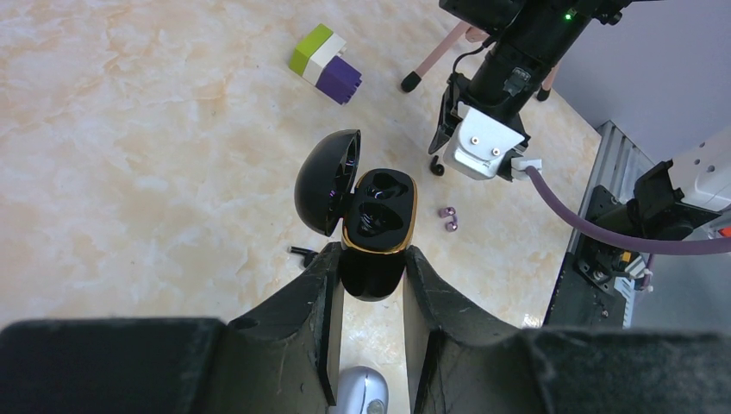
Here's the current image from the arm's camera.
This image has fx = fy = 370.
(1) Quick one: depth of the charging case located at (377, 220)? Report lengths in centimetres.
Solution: 12.3 centimetres.
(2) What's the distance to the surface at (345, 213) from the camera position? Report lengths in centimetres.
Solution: 12.2 centimetres.
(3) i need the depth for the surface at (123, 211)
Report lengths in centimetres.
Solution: 30.4 centimetres.
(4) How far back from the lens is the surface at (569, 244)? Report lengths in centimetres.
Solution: 54.2 centimetres.
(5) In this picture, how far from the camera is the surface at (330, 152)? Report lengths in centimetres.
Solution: 12.1 centimetres.
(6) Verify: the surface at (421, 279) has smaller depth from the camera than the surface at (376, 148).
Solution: Yes.
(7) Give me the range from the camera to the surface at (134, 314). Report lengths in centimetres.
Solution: 27.9 centimetres.
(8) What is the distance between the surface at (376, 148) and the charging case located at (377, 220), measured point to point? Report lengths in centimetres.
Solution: 33.9 centimetres.
